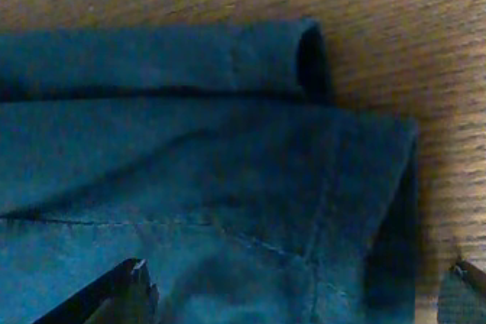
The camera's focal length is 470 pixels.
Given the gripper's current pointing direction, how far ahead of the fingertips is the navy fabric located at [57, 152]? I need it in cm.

3.1 cm

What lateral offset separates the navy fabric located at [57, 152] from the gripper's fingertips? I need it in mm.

left: 60 mm

